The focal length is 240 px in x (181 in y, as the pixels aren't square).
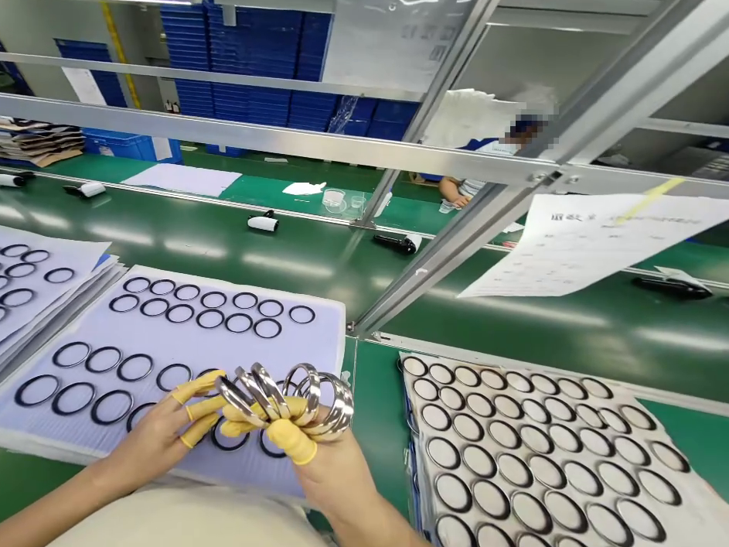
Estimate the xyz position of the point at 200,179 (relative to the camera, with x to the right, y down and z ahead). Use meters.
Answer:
(-0.796, -0.638, 1.033)

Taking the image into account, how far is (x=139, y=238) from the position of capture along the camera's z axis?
1175 millimetres

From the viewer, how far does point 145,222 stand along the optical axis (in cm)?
117.7

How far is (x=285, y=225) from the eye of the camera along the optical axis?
949 mm

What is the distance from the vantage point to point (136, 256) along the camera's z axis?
1.196m

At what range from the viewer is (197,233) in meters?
1.283

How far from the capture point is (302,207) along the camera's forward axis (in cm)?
115.8

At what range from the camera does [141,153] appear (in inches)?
46.70

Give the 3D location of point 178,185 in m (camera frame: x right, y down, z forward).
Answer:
(-0.857, -0.565, 0.943)

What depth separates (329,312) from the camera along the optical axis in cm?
52.8

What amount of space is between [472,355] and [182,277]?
0.765 m

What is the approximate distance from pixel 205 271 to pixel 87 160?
115.8cm

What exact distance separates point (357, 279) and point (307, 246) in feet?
1.315

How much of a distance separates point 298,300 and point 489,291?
330 millimetres

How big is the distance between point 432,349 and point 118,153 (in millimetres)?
2114

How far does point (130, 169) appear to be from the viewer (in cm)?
121.8

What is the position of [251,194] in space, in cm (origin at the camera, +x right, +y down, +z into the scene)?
(-53.5, -51.9, 109.1)
